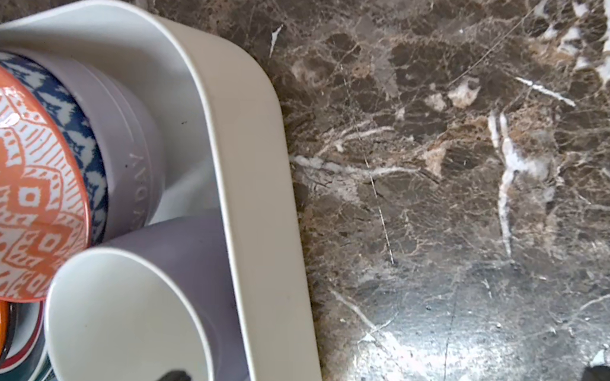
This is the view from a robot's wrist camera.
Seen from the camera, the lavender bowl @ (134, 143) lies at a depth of 0.23 meters.
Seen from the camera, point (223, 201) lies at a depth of 0.17 meters.
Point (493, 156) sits 0.19 meters from the camera.
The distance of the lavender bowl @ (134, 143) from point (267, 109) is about 0.07 meters.
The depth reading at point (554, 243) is 0.18 meters.
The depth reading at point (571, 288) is 0.18 meters.
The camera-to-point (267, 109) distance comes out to 0.21 meters.
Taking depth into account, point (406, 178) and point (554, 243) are 0.08 meters apart.
